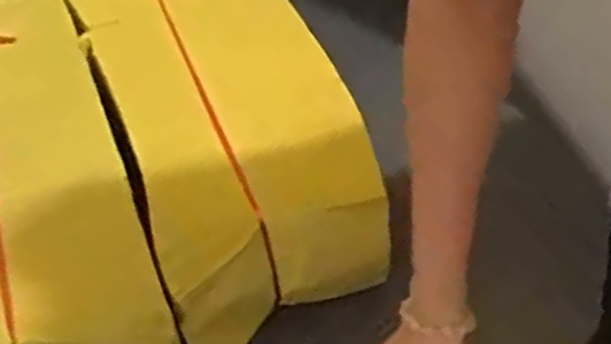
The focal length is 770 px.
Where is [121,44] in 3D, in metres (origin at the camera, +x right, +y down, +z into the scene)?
(-0.207, -0.145, 0.896)

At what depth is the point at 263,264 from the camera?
755 millimetres

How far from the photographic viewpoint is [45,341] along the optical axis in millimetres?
668

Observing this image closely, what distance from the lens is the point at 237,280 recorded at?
73.9 cm

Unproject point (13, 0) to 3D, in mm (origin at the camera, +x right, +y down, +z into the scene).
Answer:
(-333, -197, 918)

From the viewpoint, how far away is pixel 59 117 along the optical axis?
0.795 meters

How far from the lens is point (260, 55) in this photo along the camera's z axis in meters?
0.876

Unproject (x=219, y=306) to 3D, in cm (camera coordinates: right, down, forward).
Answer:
(-8.1, 12.9, 75.0)

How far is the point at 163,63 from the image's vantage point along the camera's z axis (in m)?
0.897

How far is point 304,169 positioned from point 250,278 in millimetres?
119

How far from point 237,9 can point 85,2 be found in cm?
17.8

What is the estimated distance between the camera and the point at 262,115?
83.9 cm

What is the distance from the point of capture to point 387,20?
3.567 feet

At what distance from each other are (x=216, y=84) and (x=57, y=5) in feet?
0.703

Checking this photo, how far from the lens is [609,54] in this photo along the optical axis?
0.739m
